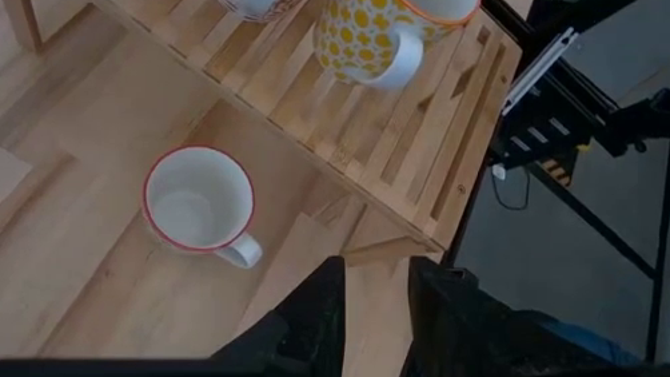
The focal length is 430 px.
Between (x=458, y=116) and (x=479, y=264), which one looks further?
(x=479, y=264)

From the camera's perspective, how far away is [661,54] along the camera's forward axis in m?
2.789

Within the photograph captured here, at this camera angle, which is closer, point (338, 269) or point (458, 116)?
point (338, 269)

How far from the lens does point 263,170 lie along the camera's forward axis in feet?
1.563

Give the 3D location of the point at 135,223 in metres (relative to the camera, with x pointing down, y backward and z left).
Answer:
(0.033, -0.406, 0.187)

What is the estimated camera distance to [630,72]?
2.550 meters

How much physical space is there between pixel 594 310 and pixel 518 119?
1547 millimetres

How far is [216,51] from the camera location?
1.004 feet

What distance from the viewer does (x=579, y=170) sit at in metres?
2.147

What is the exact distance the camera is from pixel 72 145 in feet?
1.308

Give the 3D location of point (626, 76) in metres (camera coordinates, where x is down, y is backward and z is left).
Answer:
(-0.658, -2.521, -1.722)

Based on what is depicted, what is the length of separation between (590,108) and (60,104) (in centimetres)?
81.5

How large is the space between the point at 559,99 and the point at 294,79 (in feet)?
1.972

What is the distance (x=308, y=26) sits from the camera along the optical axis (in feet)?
1.139

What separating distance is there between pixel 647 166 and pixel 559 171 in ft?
2.718

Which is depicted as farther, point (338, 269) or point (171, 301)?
point (171, 301)

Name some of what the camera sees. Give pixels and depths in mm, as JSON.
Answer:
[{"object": "white mug", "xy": [199, 202], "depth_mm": 425}]

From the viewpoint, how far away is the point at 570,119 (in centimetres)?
77.0
